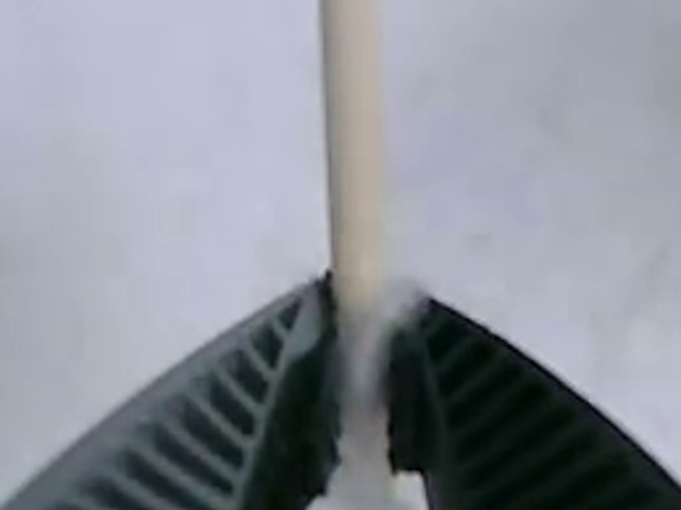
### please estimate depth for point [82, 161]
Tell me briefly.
The camera depth at point [82, 161] is 30.5cm.

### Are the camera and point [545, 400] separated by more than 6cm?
yes

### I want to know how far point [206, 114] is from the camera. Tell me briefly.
The camera depth at point [206, 114] is 29.6cm.

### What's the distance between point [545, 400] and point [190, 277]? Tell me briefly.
From point [545, 400] to point [190, 277] it is 19.4cm.

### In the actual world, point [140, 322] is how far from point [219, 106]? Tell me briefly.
Between point [140, 322] and point [219, 106], the distance is 5.7cm.

